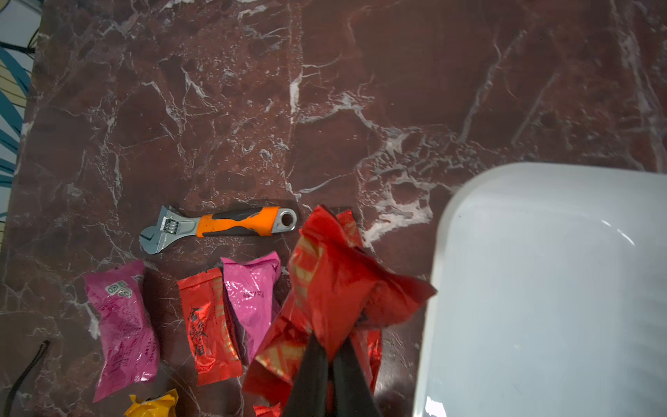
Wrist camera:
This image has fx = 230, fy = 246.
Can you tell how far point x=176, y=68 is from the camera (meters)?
The depth of point x=176, y=68 is 0.304 meters.

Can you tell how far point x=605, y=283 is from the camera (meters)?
The depth of point x=605, y=283 is 0.180 meters.

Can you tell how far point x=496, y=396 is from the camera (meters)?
The depth of point x=496, y=396 is 0.191 meters.

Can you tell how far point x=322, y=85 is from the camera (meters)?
The depth of point x=322, y=85 is 0.252 meters.

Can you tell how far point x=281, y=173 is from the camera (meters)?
The depth of point x=281, y=173 is 0.256 meters.

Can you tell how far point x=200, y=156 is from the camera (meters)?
The depth of point x=200, y=156 is 0.284 meters.

